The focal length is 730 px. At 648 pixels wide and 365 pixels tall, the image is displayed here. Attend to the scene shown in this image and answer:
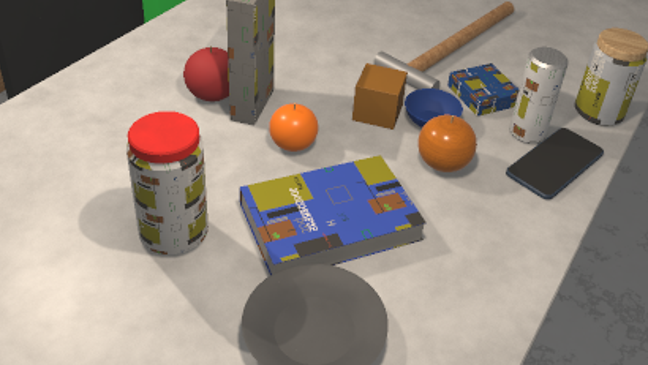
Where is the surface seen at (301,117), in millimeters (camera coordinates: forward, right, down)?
(952, -30, -84)

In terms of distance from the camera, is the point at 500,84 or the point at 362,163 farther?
the point at 500,84

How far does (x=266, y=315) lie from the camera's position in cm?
78.2

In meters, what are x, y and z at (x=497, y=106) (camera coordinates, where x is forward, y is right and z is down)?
(1.073, 0.257, -0.112)

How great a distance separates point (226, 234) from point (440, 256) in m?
0.25

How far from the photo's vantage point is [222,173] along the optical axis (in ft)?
3.12

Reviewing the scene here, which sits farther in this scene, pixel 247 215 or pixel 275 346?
pixel 247 215

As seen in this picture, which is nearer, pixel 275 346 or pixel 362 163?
pixel 275 346

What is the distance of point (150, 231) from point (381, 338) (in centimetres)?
27.6

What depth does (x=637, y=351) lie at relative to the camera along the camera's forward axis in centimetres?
161.3

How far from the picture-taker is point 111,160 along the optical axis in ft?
3.15

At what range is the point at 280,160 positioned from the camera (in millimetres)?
976

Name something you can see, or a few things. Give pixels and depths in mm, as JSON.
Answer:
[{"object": "hammer", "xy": [443, 49], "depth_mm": 1158}, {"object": "jar", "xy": [612, 76], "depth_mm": 1006}, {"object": "box", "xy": [484, 89], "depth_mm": 1077}, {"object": "book", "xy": [331, 215], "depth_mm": 863}]

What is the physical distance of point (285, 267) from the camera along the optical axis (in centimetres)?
82.0

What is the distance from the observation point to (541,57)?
3.117 ft

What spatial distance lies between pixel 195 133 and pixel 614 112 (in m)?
0.62

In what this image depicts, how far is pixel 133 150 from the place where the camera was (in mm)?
756

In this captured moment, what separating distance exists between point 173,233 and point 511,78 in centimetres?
61.1
